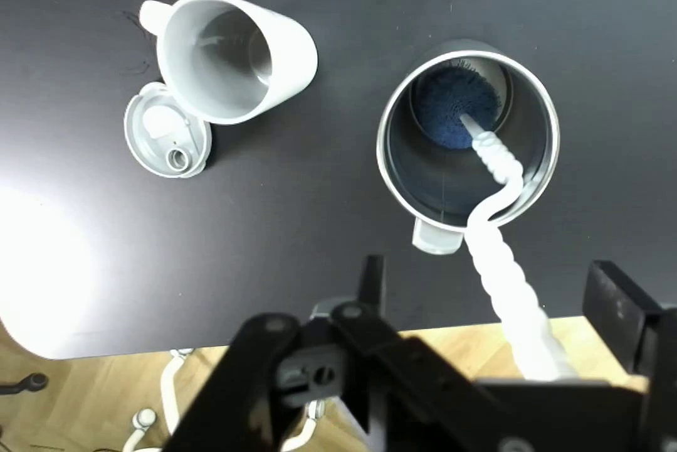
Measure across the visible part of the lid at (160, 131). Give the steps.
True size ≈ 9.2 cm
Opposite edges: (128, 104), (203, 168)
Size in the image = √((203 − 128)² + (168 − 104)²) = 99 px
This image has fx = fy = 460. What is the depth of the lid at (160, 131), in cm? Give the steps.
Depth = focal length × true size ÷ size in the image = 460 × 9.2 ÷ 99 = 42.7 cm
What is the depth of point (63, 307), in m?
0.567
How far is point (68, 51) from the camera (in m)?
0.447
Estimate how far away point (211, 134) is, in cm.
46.5
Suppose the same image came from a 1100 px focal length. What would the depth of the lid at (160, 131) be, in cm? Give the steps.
Depth = focal length × true size ÷ size in the image = 1100 × 9.2 ÷ 99 = 102.2 cm
